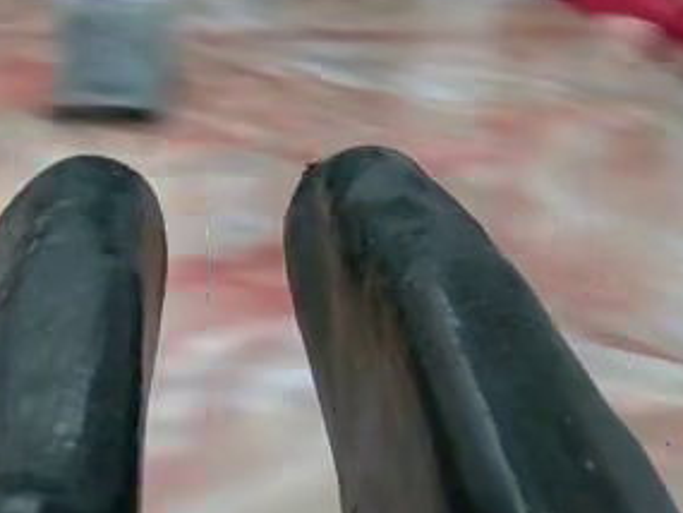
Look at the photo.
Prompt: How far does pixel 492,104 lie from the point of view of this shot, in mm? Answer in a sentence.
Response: The depth of pixel 492,104 is 549 mm.

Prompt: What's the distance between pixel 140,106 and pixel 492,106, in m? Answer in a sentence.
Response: The direct distance between pixel 140,106 and pixel 492,106 works out to 0.194 m.

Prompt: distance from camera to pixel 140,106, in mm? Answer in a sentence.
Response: Along the camera's viewing axis, pixel 140,106 is 466 mm out.

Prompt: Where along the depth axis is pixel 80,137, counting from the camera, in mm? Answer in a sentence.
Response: The range from the camera to pixel 80,137 is 450 mm.

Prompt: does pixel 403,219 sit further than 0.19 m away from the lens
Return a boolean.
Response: false

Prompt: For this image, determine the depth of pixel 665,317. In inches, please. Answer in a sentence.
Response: From where the picture was taken, pixel 665,317 is about 14.1 in away.

